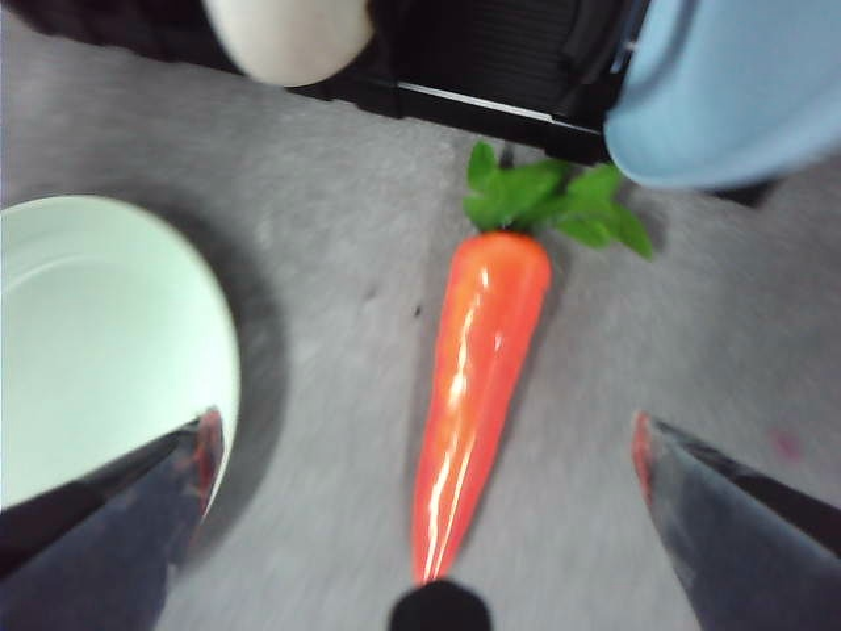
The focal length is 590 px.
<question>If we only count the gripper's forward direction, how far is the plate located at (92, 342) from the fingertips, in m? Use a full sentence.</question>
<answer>The forward offset of the plate located at (92, 342) from the gripper's fingertips along the approach axis is 0.153 m.</answer>
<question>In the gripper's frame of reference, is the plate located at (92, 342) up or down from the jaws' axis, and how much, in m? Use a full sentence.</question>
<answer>The up/down move of the end effector in its own frame that lines it up with the plate located at (92, 342) is 0.047 m down.</answer>
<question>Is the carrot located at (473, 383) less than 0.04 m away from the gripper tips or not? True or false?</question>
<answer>False</answer>
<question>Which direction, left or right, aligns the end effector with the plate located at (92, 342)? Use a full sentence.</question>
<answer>From the hand's current position, the plate located at (92, 342) is to the left.</answer>
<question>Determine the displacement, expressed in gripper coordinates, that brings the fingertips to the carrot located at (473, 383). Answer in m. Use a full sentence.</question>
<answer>The TCP reaches the carrot located at (473, 383) after a tool-frame translation of 0.017 m to the right, 0.036 m down and 0.090 m forward.</answer>
